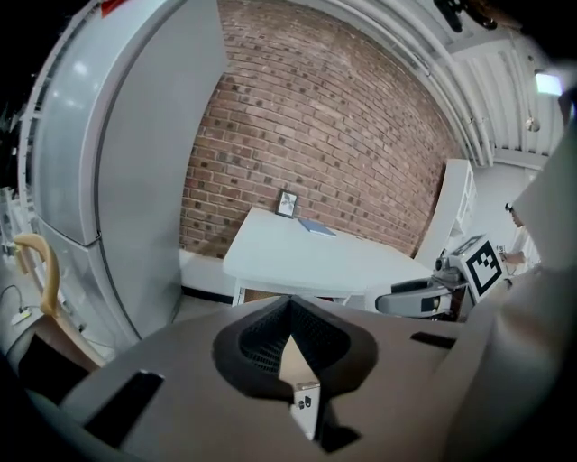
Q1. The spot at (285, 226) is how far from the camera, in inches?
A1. 22.9 inches.

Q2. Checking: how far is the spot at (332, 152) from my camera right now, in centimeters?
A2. 73.3 centimeters.

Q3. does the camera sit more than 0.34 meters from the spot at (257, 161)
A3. Yes.

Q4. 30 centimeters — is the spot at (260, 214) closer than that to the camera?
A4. No.

